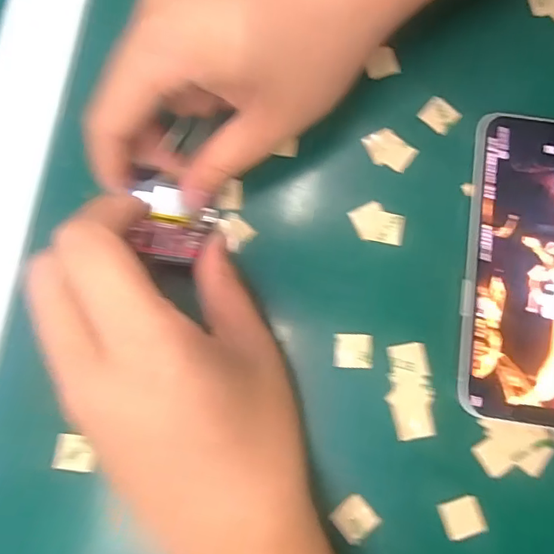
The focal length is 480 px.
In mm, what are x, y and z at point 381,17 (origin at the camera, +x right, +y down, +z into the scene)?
(40, -101, 173)

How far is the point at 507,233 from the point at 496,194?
0.020m

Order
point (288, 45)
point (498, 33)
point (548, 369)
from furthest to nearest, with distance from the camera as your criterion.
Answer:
point (498, 33) > point (548, 369) > point (288, 45)

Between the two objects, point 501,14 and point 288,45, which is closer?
point 288,45

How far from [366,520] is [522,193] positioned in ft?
0.552

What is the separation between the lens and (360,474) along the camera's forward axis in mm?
232

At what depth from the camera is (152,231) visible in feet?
0.709

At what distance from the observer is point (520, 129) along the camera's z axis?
0.230 metres

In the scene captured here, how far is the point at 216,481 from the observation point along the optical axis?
0.546 feet

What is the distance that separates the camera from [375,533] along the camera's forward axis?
23.0 centimetres

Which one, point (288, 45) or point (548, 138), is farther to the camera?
point (548, 138)

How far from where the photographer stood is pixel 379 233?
0.235 metres

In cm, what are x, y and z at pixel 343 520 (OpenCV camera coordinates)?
(3.0, 10.7, 23.0)

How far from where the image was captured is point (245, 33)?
0.531ft

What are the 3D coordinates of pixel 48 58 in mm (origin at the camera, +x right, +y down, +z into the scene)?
(-269, -259, 541)

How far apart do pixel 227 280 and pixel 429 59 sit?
17.2 cm

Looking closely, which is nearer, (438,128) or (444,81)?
(438,128)

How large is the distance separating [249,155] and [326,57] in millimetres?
51

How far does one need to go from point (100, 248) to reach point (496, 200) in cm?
18.1

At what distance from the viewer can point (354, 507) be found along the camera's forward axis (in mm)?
230

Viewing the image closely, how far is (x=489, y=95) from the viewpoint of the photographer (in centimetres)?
26.0

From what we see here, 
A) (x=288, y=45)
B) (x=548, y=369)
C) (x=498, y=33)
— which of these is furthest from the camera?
(x=498, y=33)

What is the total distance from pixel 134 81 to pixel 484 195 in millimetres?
168
